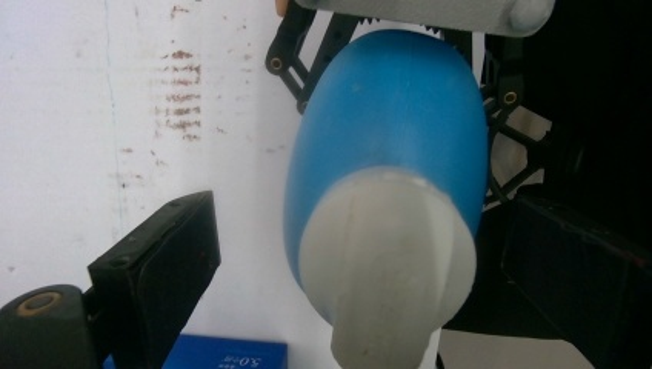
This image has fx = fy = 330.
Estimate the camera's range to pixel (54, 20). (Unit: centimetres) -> The distance from the camera to pixel (54, 20) is 27.3 centimetres.
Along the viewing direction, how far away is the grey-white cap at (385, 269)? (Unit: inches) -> The distance from the camera to the grey-white cap at (385, 269) is 2.8 inches.
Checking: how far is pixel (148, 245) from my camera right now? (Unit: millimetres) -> Seen from the camera, pixel (148, 245) lies at a depth of 67 millimetres.
